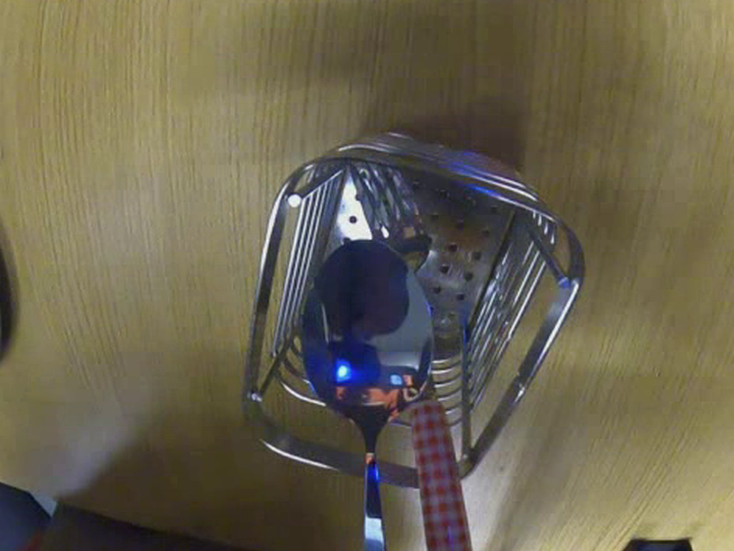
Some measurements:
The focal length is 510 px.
The distance from the camera to point 450,94 exceeds that to the spoon @ 366,324 by 0.049 m.
The camera sees point 299,394 at a depth of 0.255 m.
In the comparison between the fork @ 442,498 and point 237,453, the closer to the camera is the fork @ 442,498.
Seen from the camera, of point 608,137 and point 548,491 the further one is point 548,491.
From where the picture was taken, point 55,425 is about 0.316 m away.
Point 439,39 lies at roughly 0.182 m from the camera.
